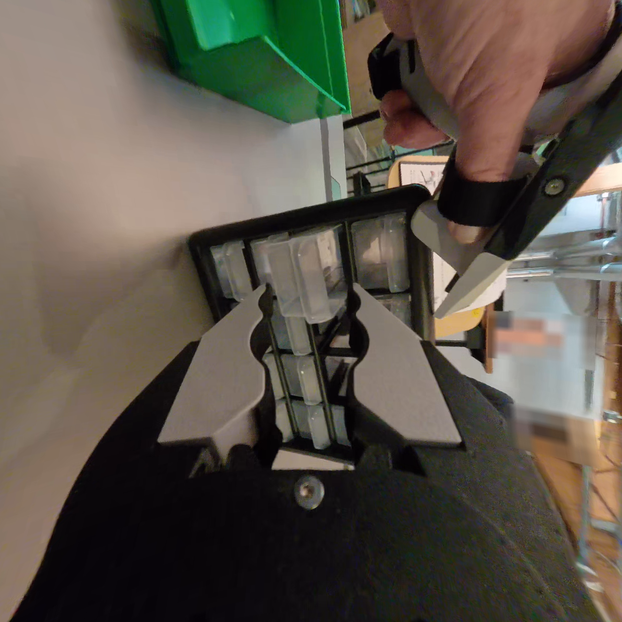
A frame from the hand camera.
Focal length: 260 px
Input: Which would the camera see as farther away: the spot at column 426, row 334 or the spot at column 618, row 471?
Output: the spot at column 618, row 471
Input: Quick one: the spot at column 120, row 480 nearer the lens than the spot at column 605, row 401? True or false?
Output: true
Input: Please determine whether the spot at column 573, row 581 is closer to the camera than the spot at column 338, row 59. True or false?
Output: true
Input: i need the depth for the spot at column 349, row 219
Output: around 18.6 centimetres
Input: I want to know how far the spot at column 338, row 59 is from the spot at column 349, row 219.
Output: around 39.5 centimetres
Input: Distance of the spot at column 426, row 334 relative to the spot at column 618, row 471?
Output: around 604.0 centimetres
